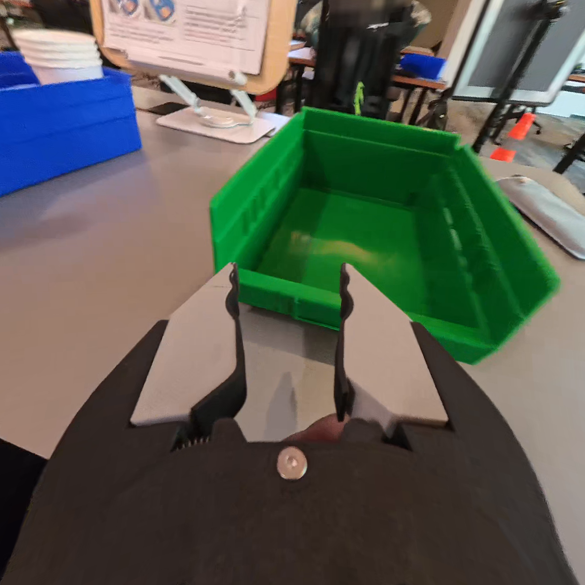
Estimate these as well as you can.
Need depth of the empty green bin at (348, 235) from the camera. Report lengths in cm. approximately 32cm
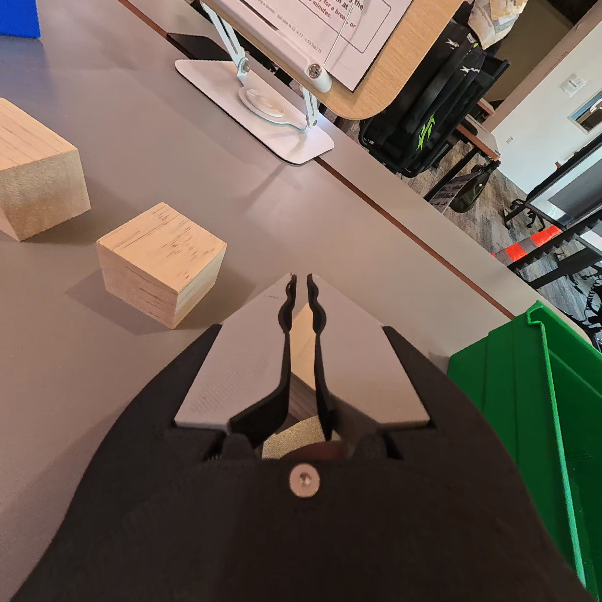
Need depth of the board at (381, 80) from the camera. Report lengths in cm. approximately 26cm
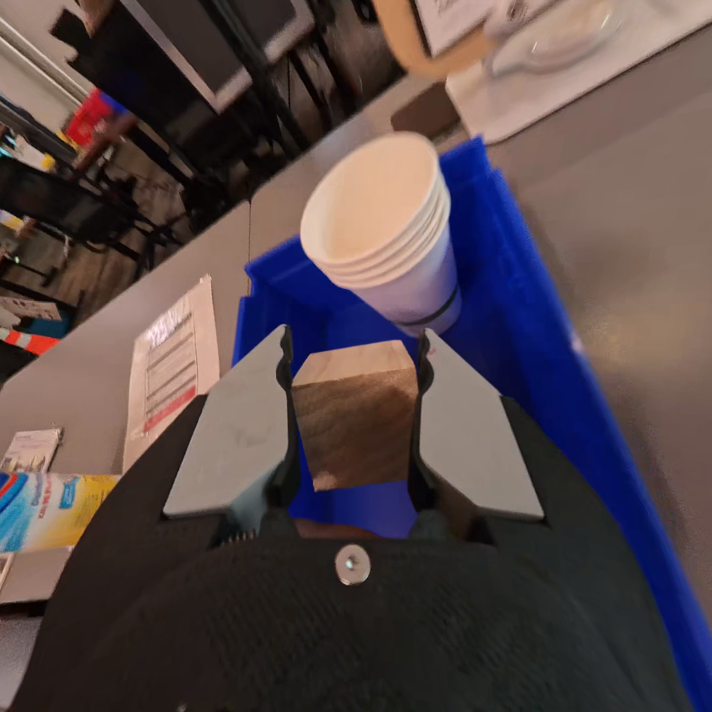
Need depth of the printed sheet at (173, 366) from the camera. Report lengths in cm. approximately 48cm
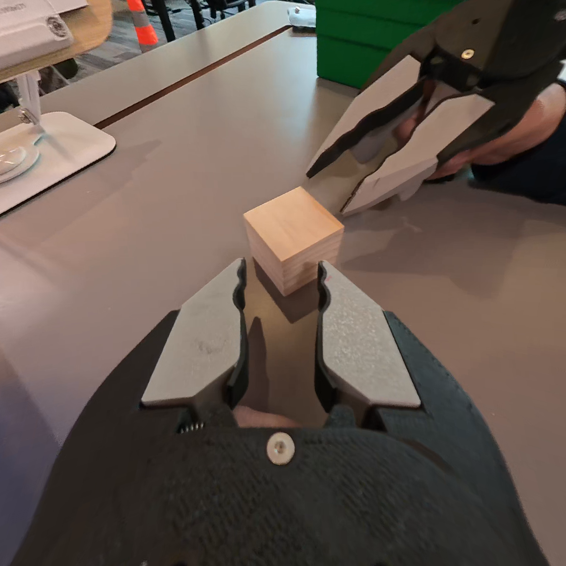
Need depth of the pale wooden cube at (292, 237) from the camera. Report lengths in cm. approximately 16cm
